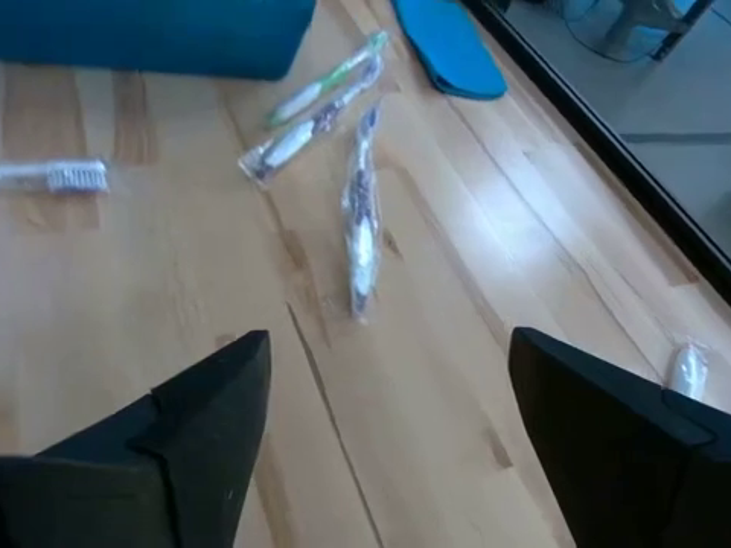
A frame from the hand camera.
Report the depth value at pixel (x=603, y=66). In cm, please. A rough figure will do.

It's roughly 285 cm from the lens.

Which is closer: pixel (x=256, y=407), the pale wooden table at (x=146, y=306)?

The closer one is pixel (x=256, y=407).

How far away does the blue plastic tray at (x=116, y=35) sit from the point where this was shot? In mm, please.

Roughly 327 mm.

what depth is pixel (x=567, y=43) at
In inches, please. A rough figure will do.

114 in.

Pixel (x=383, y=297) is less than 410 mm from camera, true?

yes

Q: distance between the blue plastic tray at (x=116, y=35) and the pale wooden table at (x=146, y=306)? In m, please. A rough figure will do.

Approximately 0.20 m.

